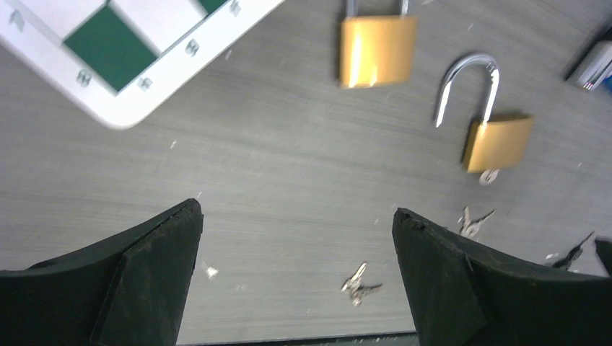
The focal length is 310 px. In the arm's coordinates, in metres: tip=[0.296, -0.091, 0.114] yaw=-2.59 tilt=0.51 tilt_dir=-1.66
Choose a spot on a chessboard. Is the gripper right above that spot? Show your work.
Chessboard: pixel (117, 50)
Spot straight below the gripper: (257, 139)
Error right in the picture ≈ -0.080 m
Error up in the picture ≈ 0.067 m
Picture right, in the arm's axes = (cos(yaw), sin(yaw)) = (cos(-2.59), sin(-2.59)) = (-0.852, -0.524)
Picture up, in the arm's axes = (-sin(yaw), cos(yaw)) = (0.524, -0.852)
Move = error right · picture right + error up · picture up = -0.080 · (-0.852, -0.524) + 0.067 · (0.524, -0.852) = (0.103, -0.015) m
Target = tip + move = (0.296, -0.091) + (0.103, -0.015) = (0.399, -0.106) m
Length of the move = √(0.103² + (-0.015)²) = 0.104 m
Lined up (within 0.02 m)? 0.104 ≥ 0.02, so no
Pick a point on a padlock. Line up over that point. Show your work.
Padlock: pixel (377, 36)
Spot straight below the gripper: (257, 139)
Error right in the picture ≈ 0.081 m
Error up in the picture ≈ 0.073 m
Picture right, in the arm's axes = (cos(yaw), sin(yaw)) = (cos(-2.59), sin(-2.59)) = (-0.852, -0.524)
Picture up, in the arm's axes = (-sin(yaw), cos(yaw)) = (0.524, -0.852)
Move = error right · picture right + error up · picture up = 0.081 · (-0.852, -0.524) + 0.073 · (0.524, -0.852) = (-0.031, -0.105) m
Target = tip + move = (0.296, -0.091) + (-0.031, -0.105) = (0.265, -0.196) m
Length of the move = √((-0.031)² + (-0.105)²) = 0.109 m
Lined up already (within 0.02 m)? 0.109 ≥ 0.02, so no
